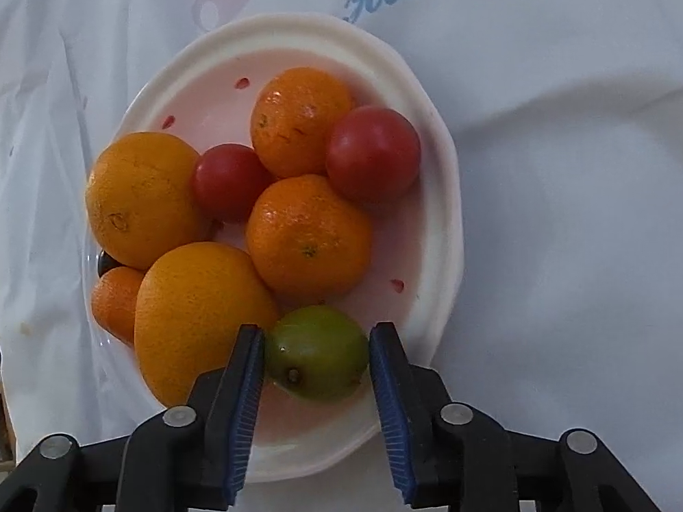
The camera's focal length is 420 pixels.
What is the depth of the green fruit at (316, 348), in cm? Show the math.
True size ≈ 2.8 cm
Edges: (316, 305), (316, 401)
Size in pixels = 401 − 305 = 96 px
Distance from the camera = focal length × true size ÷ size in pixels = 420 × 2.8 ÷ 96 = 12.2 cm
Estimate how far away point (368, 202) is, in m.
0.133
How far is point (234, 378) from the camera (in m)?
0.095
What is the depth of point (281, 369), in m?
0.113
